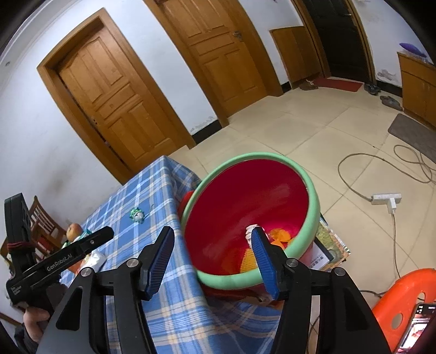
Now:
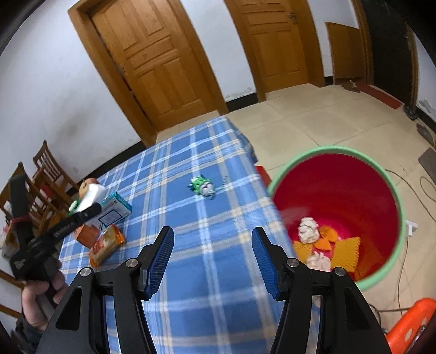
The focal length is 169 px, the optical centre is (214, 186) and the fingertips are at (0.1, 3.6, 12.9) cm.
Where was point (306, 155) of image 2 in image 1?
[219, 168]
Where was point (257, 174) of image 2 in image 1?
[171, 198]
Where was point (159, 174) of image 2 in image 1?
[117, 212]
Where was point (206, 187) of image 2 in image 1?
[136, 215]
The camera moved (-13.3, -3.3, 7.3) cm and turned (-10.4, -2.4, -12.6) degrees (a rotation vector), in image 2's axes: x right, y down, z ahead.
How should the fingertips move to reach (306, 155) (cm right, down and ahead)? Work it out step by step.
Same point in image 1: (219, 168)
Lens distortion: too large to triangulate
Depth by eye ≈ 26.4 cm
Right of the camera ≈ 16.3 cm
Down from the camera ≈ -5.6 cm
Offset = (right, down, depth) − fingertips = (16.3, -5.6, 26.4) − (0.1, 3.6, 12.9) = (16.2, -9.2, 13.5) cm
Between the fingers? no
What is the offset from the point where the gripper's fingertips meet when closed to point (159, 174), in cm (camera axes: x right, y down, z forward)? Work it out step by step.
Same point in image 1: (117, 212)
Lens distortion: too large to triangulate
Depth by eye ≈ 33.7 cm
Right of the camera ≈ -11.4 cm
Down from the camera ≈ -2.5 cm
Offset = (right, down, depth) − fingertips = (-11.4, -2.5, 33.7) − (0.1, 3.6, 12.9) = (-11.5, -6.1, 20.8) cm
Between the fingers? no
